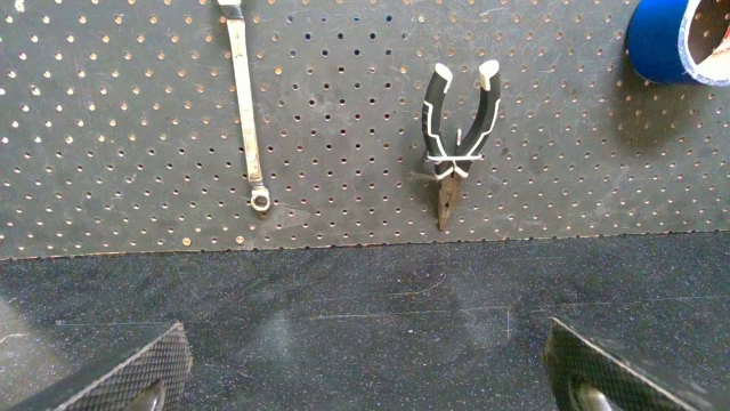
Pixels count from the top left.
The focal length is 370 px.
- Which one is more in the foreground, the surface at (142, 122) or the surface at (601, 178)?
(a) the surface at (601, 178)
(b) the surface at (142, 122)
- (b)
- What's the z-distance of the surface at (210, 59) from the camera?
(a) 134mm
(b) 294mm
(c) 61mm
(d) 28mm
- (b)
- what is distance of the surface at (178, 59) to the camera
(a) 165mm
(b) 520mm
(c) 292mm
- (c)
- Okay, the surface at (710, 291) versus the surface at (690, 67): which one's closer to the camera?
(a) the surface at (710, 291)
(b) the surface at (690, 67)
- (b)
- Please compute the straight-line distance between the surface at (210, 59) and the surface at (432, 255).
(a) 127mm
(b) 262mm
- (b)
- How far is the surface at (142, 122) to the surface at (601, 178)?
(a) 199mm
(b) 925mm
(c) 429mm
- (c)
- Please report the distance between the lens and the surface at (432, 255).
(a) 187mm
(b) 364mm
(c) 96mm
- (b)
